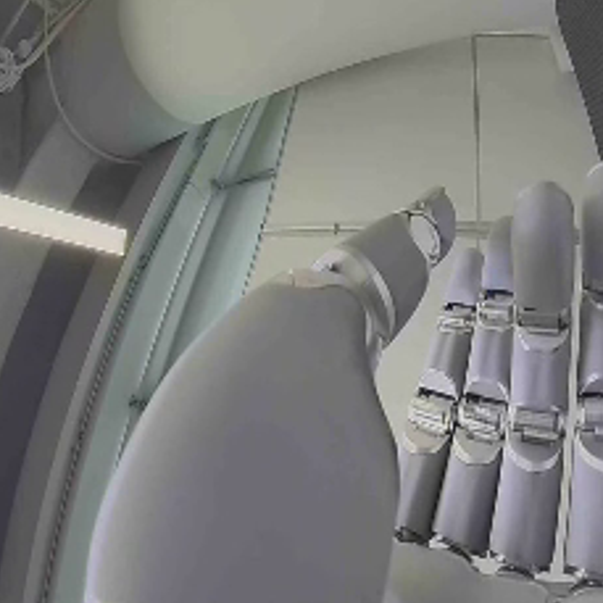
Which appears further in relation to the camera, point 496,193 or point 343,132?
point 343,132

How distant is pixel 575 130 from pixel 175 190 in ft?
6.200

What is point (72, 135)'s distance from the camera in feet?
5.864

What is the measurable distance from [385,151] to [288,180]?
0.461 meters

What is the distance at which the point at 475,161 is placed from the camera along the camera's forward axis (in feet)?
3.743

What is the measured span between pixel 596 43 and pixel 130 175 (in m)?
2.175

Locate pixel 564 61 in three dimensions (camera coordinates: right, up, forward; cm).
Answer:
(93.0, 74.1, 98.5)

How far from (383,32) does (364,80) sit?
1.804ft

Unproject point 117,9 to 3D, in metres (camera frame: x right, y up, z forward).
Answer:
(-0.820, 0.999, 1.285)

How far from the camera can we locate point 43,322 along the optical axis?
1.624 metres

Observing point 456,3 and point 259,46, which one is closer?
point 456,3

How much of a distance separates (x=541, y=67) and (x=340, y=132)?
0.894 m

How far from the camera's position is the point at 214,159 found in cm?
202.5

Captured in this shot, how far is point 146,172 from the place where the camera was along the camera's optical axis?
6.259ft

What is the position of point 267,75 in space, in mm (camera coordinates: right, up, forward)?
(-152, 713, 1331)

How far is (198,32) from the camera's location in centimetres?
126.5

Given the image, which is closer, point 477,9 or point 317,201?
point 477,9

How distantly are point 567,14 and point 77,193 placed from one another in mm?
2251

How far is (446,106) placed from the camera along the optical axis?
1299 mm

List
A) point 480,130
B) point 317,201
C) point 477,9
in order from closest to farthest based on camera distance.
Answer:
point 477,9
point 480,130
point 317,201

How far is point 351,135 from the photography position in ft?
4.961

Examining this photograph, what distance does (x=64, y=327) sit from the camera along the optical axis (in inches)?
64.62

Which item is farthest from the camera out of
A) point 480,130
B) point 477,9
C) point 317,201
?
point 317,201
